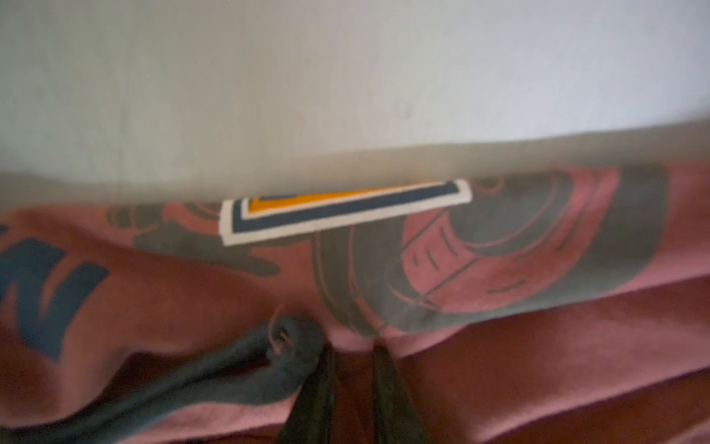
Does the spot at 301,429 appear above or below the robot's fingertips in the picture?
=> below
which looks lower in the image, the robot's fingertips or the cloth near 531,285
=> the robot's fingertips
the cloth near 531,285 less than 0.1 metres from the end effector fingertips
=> yes
